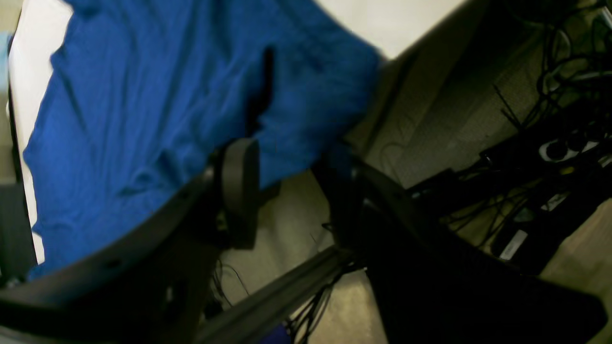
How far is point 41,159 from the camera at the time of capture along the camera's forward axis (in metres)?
0.45

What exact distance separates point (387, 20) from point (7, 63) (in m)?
0.95

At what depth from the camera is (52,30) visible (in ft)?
1.46

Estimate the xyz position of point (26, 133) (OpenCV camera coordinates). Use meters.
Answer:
(-0.598, -0.085, 0.553)

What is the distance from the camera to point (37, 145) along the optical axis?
460 millimetres

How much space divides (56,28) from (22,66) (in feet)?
0.76

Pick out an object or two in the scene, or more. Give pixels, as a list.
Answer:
- shirt (143,95)

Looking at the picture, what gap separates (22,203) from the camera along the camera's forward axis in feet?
1.91

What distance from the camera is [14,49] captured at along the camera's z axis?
594mm

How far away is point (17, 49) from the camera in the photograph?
57.9 centimetres

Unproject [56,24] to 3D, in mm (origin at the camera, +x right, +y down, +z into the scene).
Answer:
(-419, -250, 434)

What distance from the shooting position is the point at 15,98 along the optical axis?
599 mm

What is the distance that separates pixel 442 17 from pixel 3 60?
0.99 metres

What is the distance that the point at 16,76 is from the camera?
0.58m
